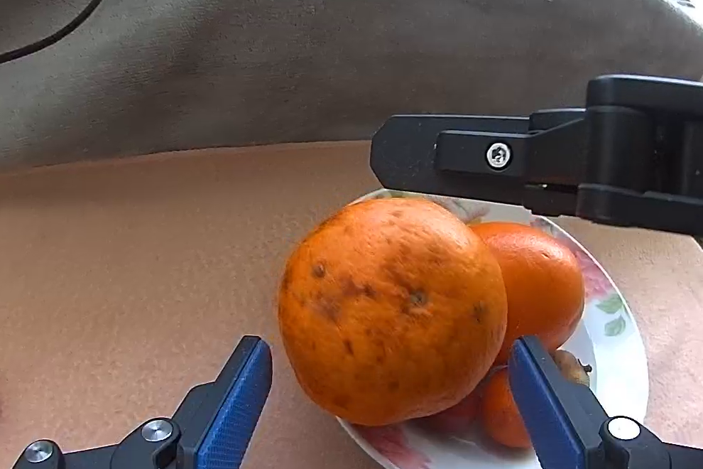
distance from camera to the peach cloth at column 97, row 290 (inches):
6.5
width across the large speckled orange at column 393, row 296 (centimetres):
6.7
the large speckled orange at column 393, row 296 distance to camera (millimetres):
114
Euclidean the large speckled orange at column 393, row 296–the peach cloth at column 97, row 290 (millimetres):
143
